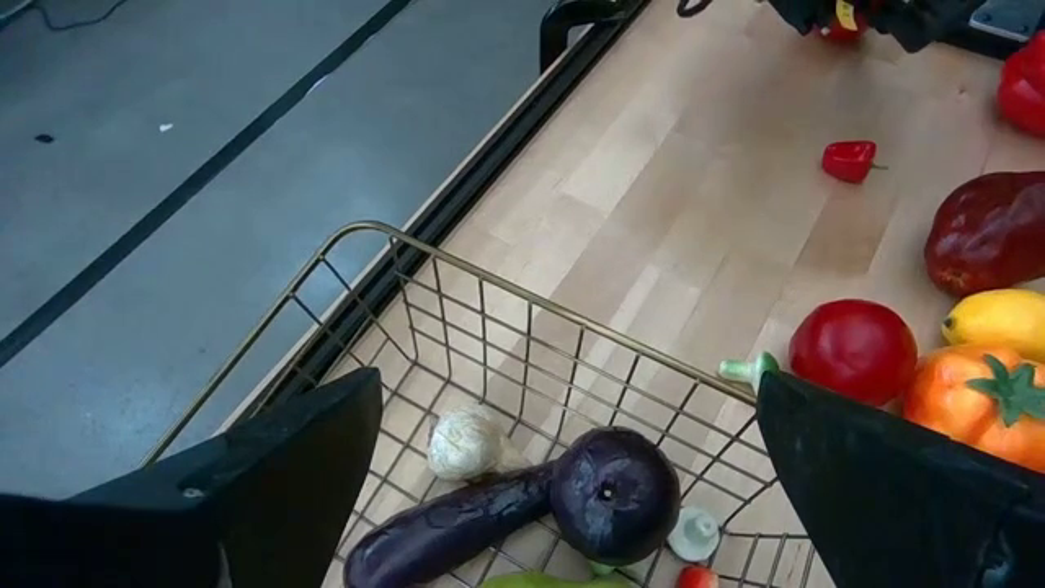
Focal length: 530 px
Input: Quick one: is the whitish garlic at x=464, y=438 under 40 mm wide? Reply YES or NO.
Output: NO
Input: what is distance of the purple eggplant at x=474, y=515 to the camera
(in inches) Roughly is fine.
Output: Somewhere near 12 in.
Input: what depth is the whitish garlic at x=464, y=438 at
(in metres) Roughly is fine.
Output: Its depth is about 0.31 m.
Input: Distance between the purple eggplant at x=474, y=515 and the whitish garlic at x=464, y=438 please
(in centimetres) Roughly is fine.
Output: It comes to 4 cm.
